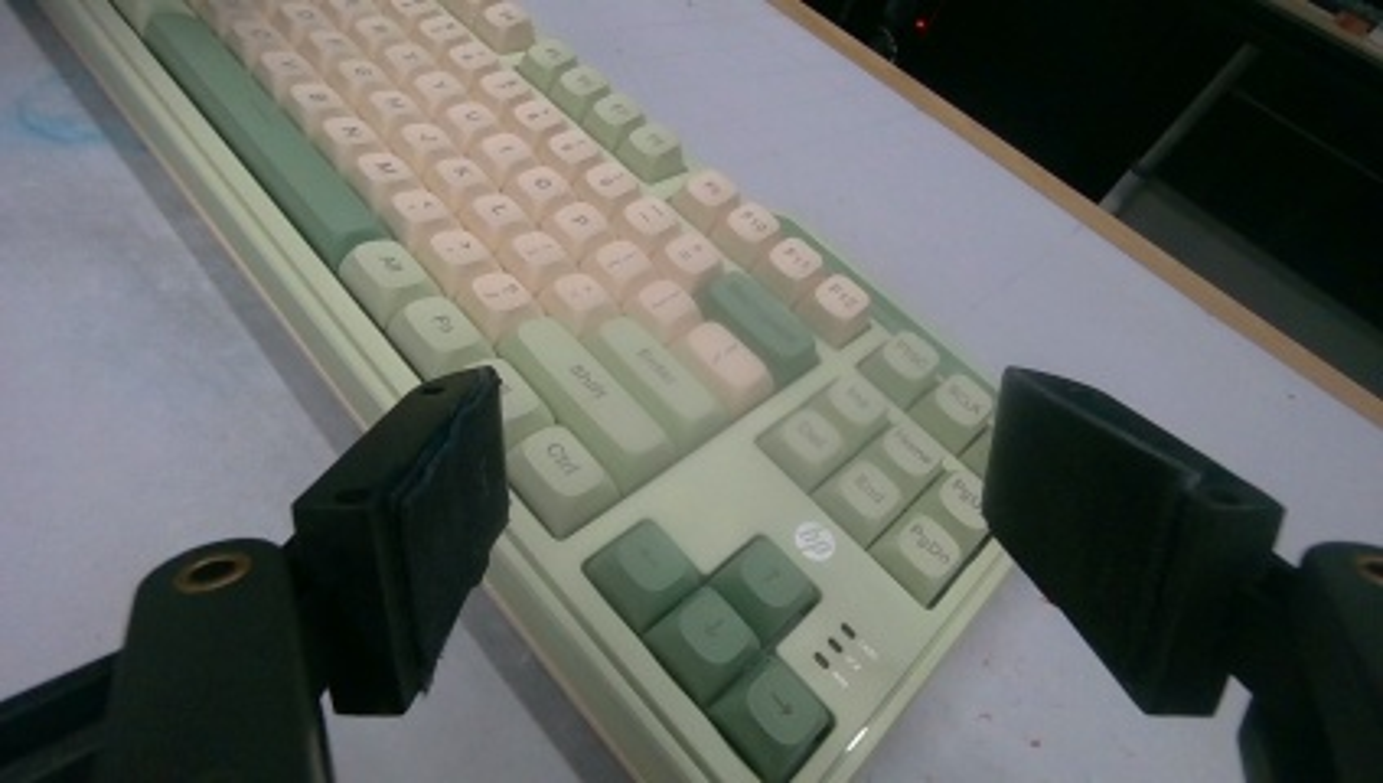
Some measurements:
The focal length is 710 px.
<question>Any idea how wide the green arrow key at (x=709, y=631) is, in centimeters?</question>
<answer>1.6cm</answer>
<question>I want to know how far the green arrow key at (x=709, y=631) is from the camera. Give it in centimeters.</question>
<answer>14.0cm</answer>
